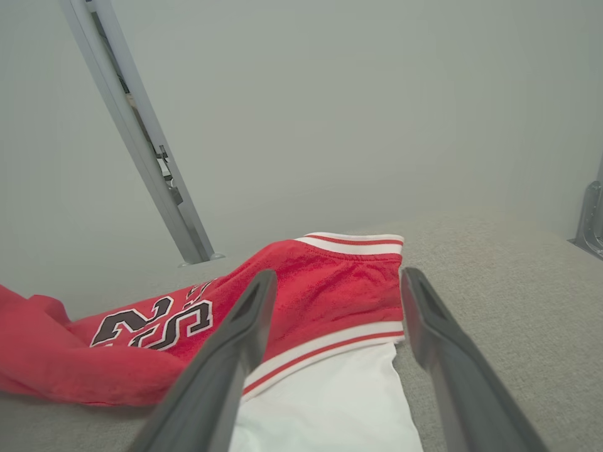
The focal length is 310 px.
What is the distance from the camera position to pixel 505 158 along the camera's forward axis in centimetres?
66.9

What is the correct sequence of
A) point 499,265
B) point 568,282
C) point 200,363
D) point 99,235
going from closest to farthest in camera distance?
1. point 200,363
2. point 568,282
3. point 499,265
4. point 99,235

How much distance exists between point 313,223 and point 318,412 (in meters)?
0.562

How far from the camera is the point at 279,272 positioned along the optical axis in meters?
0.236

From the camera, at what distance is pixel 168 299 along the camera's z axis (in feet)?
1.014

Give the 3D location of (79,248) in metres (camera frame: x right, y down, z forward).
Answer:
(-0.498, 0.053, 0.743)

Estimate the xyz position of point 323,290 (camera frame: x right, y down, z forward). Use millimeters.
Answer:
(16, 47, 227)

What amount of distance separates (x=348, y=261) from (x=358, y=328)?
51 millimetres

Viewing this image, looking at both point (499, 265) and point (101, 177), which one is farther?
point (101, 177)

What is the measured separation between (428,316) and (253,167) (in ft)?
2.086

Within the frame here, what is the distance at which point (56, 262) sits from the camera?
0.754 m

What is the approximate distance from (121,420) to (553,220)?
3.075 feet

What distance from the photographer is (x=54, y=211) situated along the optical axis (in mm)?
705

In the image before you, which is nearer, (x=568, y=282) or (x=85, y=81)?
(x=568, y=282)

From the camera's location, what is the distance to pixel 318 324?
8.78 inches

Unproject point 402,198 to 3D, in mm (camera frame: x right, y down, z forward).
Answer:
(232, -64, 710)

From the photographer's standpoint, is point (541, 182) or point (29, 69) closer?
point (29, 69)

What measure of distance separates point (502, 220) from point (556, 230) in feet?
1.742

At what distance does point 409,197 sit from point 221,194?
42.2cm

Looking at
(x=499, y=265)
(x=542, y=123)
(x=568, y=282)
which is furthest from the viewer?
(x=542, y=123)

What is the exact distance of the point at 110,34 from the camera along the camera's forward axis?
0.585 m

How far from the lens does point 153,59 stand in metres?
0.601

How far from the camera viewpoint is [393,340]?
0.220 metres
